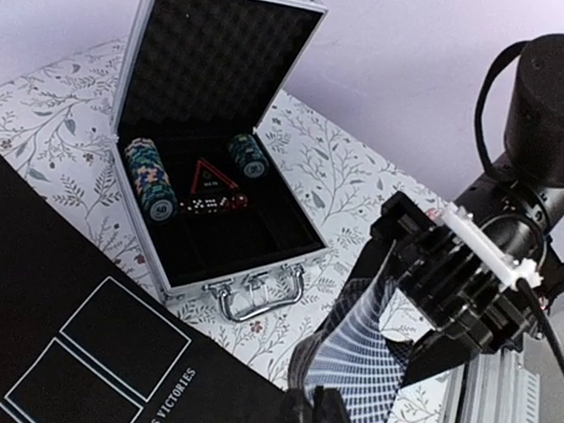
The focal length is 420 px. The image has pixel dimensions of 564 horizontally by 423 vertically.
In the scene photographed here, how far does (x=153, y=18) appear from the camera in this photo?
0.363m

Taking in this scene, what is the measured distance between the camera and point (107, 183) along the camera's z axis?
46.4cm

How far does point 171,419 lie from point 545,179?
32.9cm

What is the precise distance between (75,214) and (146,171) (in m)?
0.092

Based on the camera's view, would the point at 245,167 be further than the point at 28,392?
Yes

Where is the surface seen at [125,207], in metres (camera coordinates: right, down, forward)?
(-0.175, -0.004, 0.453)

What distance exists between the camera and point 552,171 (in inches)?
7.08

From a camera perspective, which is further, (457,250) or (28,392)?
(28,392)

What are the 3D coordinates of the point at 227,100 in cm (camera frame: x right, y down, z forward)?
(-7.1, -14.1, 52.4)

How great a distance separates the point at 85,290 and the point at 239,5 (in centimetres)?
31.5

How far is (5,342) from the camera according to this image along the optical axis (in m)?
0.299

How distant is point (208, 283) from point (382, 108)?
0.521 m

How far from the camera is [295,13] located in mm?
434

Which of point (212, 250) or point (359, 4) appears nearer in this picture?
point (212, 250)

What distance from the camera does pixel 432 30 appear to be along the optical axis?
648 millimetres

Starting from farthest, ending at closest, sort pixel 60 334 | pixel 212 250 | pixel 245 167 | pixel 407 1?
pixel 407 1
pixel 245 167
pixel 212 250
pixel 60 334

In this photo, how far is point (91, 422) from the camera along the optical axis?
0.294 m

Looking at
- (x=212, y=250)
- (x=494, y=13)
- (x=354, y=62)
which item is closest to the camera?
(x=212, y=250)

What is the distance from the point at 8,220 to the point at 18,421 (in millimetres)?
192

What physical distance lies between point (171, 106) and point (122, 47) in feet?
0.845

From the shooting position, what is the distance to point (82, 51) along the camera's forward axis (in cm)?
60.0

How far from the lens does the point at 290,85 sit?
2.706ft

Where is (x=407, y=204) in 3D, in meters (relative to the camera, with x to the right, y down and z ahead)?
(0.066, -0.003, 0.215)
